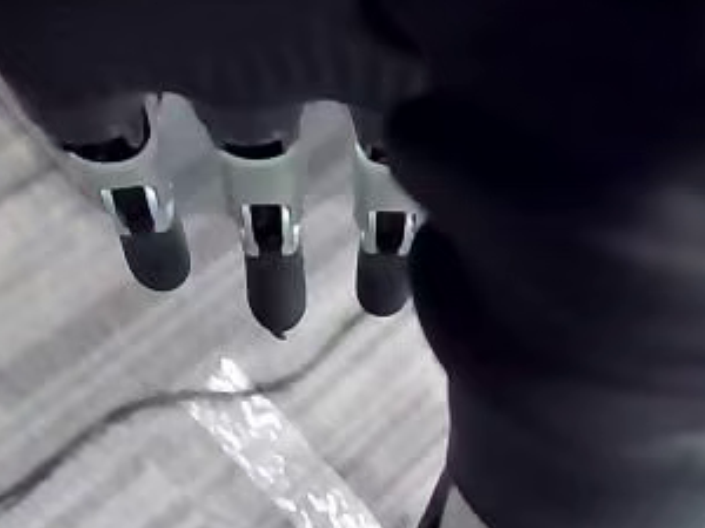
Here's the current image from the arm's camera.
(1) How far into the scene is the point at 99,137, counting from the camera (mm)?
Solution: 129 millimeters
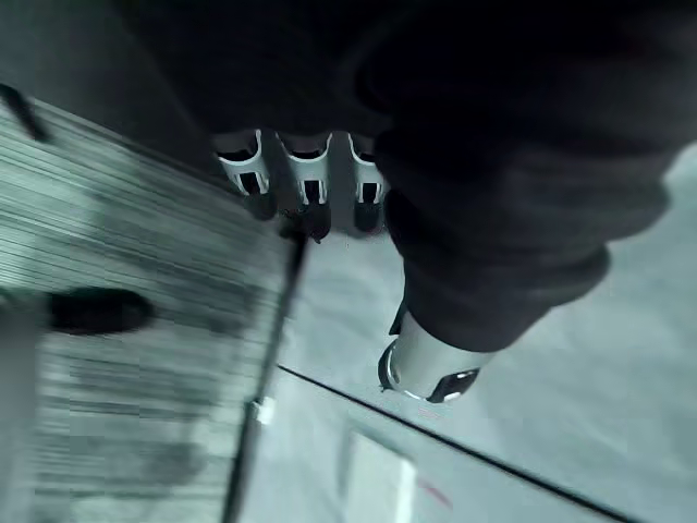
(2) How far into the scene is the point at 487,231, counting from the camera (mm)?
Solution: 71 millimeters
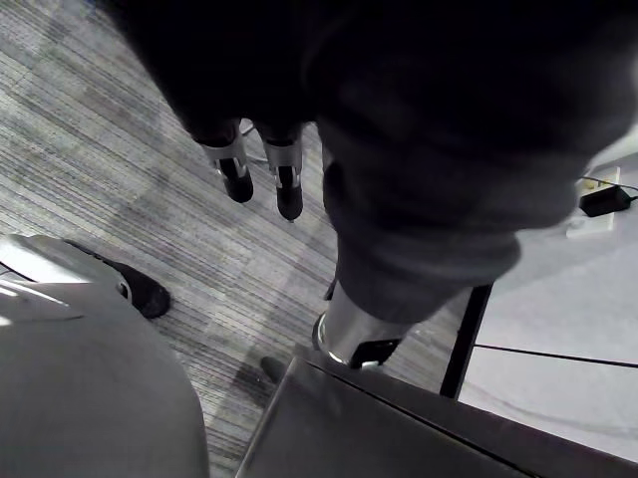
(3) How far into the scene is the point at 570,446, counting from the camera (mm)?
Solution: 108 millimeters
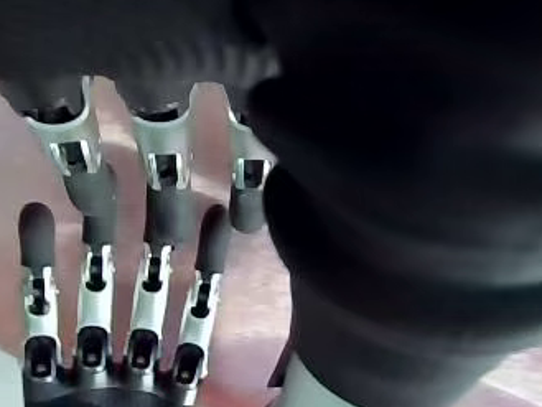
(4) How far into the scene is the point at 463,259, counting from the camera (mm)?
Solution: 66 millimeters
